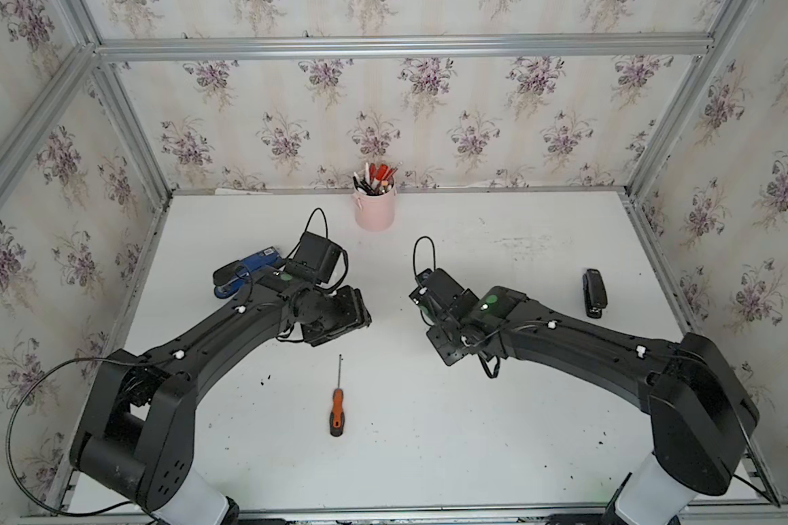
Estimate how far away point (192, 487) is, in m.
0.562
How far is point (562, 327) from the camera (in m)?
0.559
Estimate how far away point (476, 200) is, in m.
1.234
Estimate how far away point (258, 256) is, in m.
1.052
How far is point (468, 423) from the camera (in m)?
0.875
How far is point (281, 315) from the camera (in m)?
0.612
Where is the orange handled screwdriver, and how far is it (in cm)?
(337, 417), 85.2 cm
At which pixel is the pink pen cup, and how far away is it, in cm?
(373, 213), 114.0 cm
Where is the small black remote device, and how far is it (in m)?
(594, 287), 1.011 m
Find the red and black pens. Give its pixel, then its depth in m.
(376, 180), 1.110 m
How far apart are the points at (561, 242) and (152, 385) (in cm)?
92.0
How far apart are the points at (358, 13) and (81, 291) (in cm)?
75.5
